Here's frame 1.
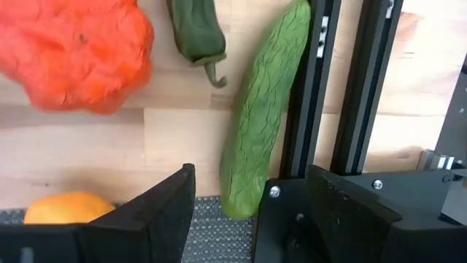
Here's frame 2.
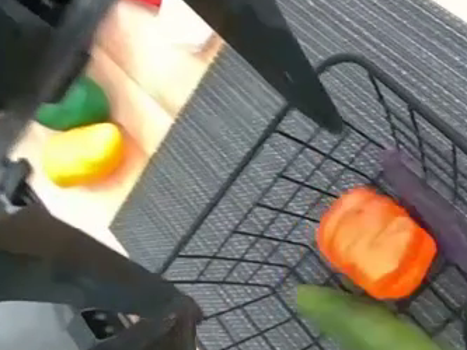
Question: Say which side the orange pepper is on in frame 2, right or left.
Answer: right

